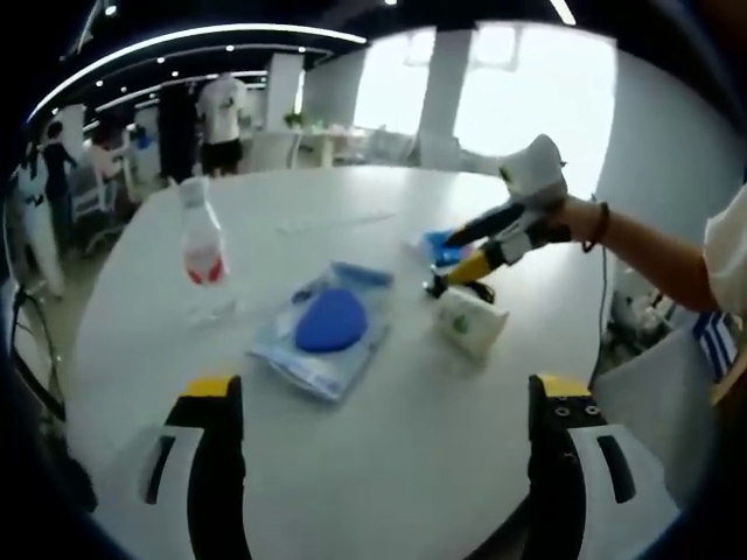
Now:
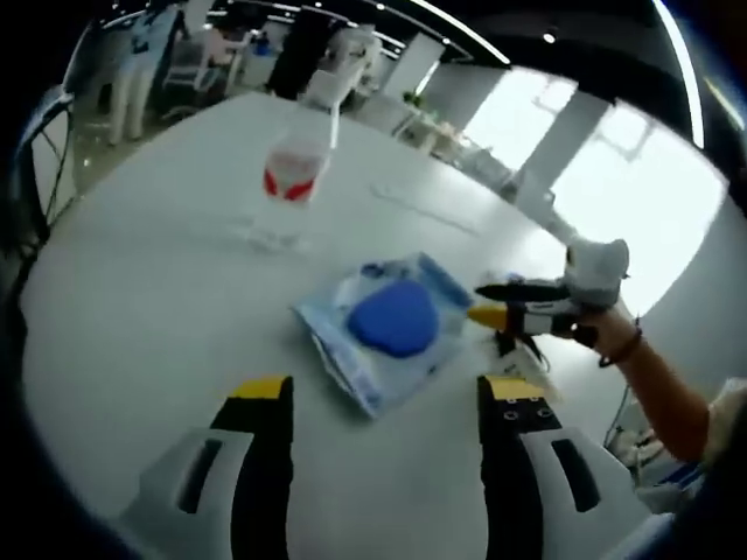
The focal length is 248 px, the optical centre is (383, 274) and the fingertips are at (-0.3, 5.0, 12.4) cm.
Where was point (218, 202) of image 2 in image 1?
[168, 305]
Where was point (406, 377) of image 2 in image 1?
[353, 360]
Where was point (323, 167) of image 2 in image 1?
[221, 245]
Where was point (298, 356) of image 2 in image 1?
[264, 382]
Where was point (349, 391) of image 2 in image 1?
[310, 388]
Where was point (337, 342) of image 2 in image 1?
[289, 359]
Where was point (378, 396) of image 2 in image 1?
[336, 382]
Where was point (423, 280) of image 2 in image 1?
[343, 283]
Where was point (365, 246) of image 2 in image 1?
[290, 279]
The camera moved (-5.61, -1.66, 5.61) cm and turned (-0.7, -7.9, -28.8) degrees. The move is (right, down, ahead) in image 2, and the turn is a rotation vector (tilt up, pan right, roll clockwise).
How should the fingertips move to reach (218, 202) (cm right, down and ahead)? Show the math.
Same point in image 1: (168, 305)
Lens distortion: too large to triangulate
Estimated depth ≈ 23.5 cm
Right of the camera ≈ -19.3 cm
Down from the camera ≈ -8.5 cm
Offset = (right, down, depth) − fingertips = (-19.3, -8.5, 23.5) − (-0.3, 5.0, 12.4) = (-19.0, -13.5, 11.1) cm
Between the fingers? no
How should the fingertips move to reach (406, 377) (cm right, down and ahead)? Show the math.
Same point in image 1: (353, 360)
Lens distortion: too large to triangulate
Estimated depth ≈ 19.6 cm
Right of the camera ≈ 2.0 cm
Down from the camera ≈ 8.6 cm
Offset = (right, down, depth) − fingertips = (2.0, 8.6, 19.6) − (-0.3, 5.0, 12.4) = (2.3, 3.6, 7.2) cm
Between the fingers? no
